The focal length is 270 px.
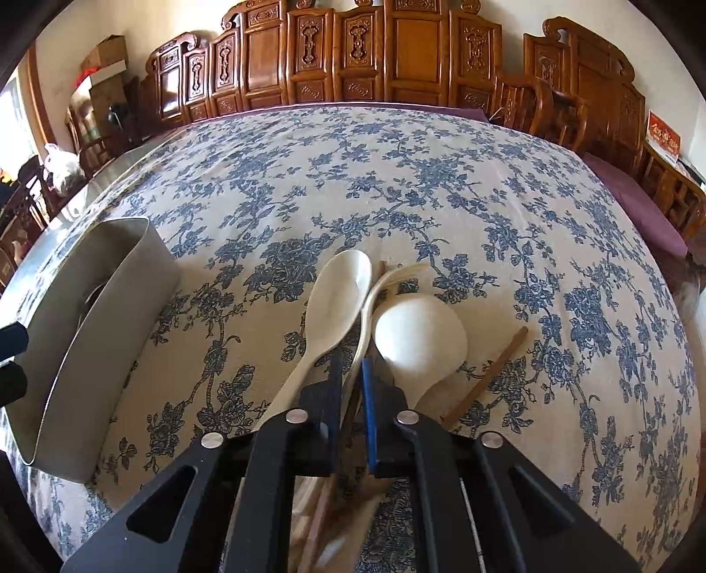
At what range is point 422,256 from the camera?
0.614 ft

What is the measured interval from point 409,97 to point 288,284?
1.111 metres

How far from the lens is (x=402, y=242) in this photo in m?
0.196

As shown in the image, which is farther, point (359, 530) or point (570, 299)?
point (570, 299)

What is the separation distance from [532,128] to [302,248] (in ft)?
2.095

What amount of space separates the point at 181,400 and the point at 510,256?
24.8 centimetres

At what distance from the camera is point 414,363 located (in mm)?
119

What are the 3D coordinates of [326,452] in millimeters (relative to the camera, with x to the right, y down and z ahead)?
(-7, 44, 68)

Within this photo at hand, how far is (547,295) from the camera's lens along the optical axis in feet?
0.520

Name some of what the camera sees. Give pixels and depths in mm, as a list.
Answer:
- cream spoon handle (366, 323): 138 mm

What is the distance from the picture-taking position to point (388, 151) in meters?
0.302

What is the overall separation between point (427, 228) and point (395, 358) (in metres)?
0.125

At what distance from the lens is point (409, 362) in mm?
120

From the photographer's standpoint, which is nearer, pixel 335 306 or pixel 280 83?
pixel 335 306

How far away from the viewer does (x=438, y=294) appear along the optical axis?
6.54 inches

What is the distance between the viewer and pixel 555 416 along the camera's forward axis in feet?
0.361

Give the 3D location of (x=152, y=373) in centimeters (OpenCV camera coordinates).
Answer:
(-13.2, 5.0, 13.9)

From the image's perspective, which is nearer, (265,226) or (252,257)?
(252,257)
